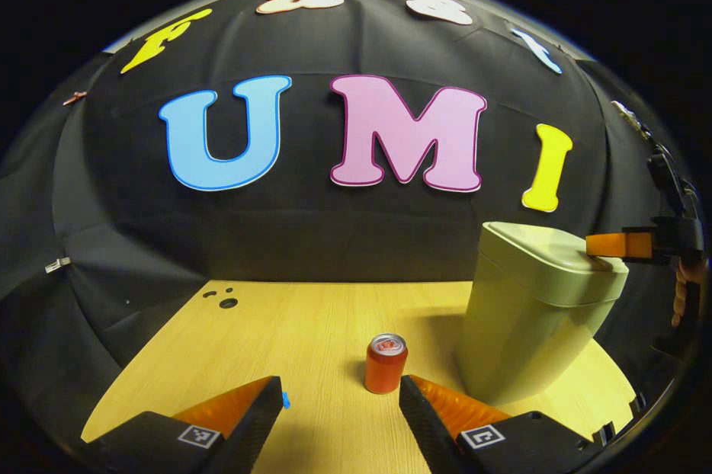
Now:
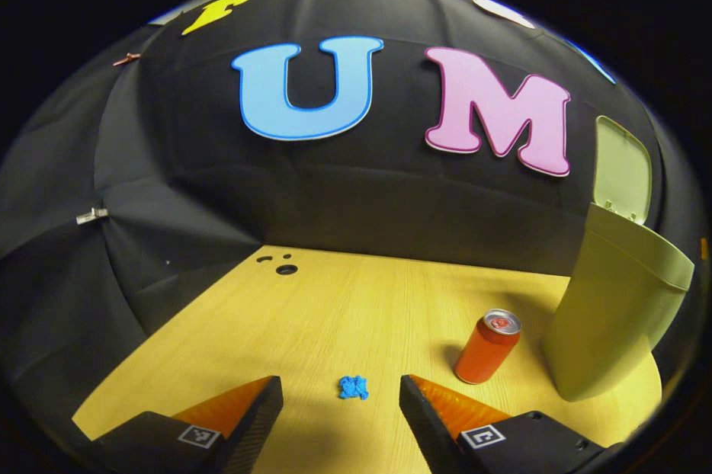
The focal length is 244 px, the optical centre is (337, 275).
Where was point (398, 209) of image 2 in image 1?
[316, 242]
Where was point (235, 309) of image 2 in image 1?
[187, 343]
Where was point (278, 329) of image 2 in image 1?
[221, 357]
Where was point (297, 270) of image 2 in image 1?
[237, 302]
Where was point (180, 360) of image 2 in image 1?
[150, 387]
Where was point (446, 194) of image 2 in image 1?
[357, 224]
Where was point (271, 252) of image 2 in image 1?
[215, 287]
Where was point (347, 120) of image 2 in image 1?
[259, 168]
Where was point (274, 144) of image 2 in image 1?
[202, 194]
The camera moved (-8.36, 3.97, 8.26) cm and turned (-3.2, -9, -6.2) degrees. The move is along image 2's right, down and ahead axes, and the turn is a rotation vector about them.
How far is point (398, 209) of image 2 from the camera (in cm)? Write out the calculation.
In image 1: (316, 242)
Lens distortion: too large to triangulate
Estimated depth: about 52.6 cm
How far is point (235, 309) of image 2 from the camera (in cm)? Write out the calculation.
In image 1: (187, 343)
Lens distortion: too large to triangulate
Estimated depth: about 43.5 cm
